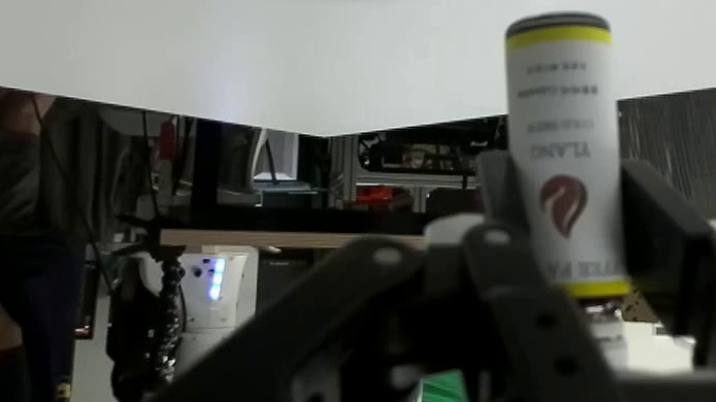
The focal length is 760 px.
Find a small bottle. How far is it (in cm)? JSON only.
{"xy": [561, 97], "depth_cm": 15.7}
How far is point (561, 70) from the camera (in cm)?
15.8
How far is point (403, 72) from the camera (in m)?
0.325
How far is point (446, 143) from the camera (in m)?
3.346
